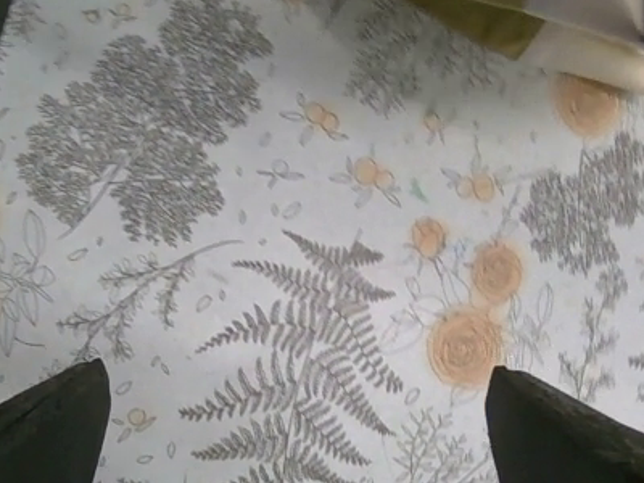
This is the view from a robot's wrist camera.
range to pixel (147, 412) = 303 millimeters
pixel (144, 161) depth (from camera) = 315 millimeters
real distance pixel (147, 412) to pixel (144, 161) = 113 millimeters
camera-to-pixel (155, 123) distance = 318 millimeters
